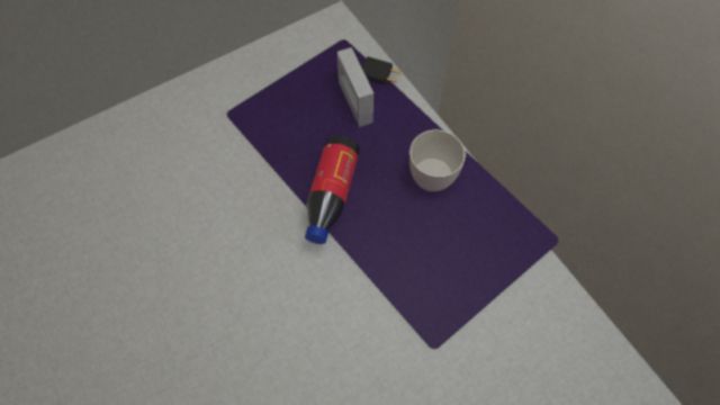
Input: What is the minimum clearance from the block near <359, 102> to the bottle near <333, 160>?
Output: 5.3 cm
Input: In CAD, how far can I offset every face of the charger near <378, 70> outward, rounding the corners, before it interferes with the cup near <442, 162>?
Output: 13.6 cm
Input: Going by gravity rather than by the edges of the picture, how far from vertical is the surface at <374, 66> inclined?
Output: 90 deg
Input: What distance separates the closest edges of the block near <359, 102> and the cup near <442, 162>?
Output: 9.0 cm
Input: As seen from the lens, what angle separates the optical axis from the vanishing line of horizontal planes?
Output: 63 deg
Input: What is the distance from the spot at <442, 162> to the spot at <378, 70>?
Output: 18.6 cm
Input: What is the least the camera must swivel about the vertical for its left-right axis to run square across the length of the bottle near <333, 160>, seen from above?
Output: 14 deg
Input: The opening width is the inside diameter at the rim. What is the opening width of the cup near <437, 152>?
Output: 7.3 cm
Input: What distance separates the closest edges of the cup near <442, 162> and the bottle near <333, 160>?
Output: 7.5 cm
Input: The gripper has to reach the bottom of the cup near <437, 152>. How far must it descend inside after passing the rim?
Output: 5.9 cm
